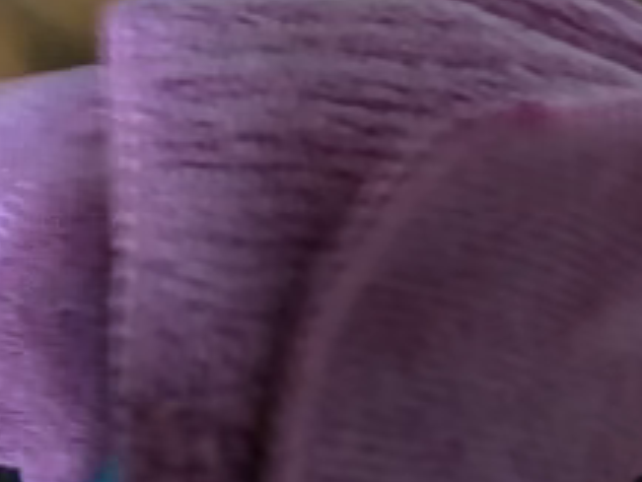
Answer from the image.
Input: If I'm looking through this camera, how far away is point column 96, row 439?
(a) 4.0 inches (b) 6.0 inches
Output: b
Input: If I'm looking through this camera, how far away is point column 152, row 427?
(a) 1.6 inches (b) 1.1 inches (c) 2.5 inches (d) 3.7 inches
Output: d
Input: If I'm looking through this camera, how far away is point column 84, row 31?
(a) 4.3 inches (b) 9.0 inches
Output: b
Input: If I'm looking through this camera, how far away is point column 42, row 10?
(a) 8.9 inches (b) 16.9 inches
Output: a
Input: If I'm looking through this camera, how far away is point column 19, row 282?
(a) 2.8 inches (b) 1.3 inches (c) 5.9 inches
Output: c
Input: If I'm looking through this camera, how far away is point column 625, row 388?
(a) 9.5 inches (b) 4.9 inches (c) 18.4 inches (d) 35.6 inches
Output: b
